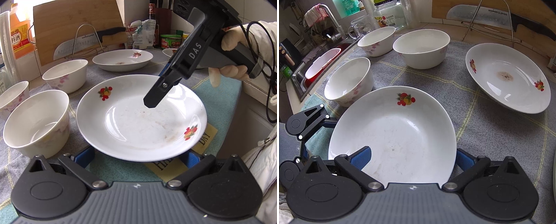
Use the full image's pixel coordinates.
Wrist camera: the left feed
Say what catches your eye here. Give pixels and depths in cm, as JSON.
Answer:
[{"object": "knife", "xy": [90, 39], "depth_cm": 36.6}, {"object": "white fruit-print plate", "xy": [138, 119], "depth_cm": 18.5}, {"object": "cutting board", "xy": [78, 22], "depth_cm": 32.7}]

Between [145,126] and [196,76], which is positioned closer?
[145,126]

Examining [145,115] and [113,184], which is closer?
[113,184]

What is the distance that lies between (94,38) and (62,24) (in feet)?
0.43

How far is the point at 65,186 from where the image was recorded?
0.05 metres

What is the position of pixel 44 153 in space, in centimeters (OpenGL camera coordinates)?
(-10.3, -4.2, -11.1)

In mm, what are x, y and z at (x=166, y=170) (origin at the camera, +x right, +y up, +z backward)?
(32, -60, -130)

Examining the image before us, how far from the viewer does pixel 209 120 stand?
0.19 m

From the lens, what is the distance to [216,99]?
0.779ft

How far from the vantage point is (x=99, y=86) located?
21.0cm

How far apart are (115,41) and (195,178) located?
0.51m

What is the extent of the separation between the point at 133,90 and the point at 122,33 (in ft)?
1.17

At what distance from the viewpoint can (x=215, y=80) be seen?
6.30 inches

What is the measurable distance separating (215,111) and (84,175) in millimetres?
230

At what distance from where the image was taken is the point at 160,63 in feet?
1.26

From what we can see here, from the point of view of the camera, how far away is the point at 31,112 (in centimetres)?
14.9

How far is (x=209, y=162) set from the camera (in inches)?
3.08

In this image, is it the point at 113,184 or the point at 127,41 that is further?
the point at 127,41
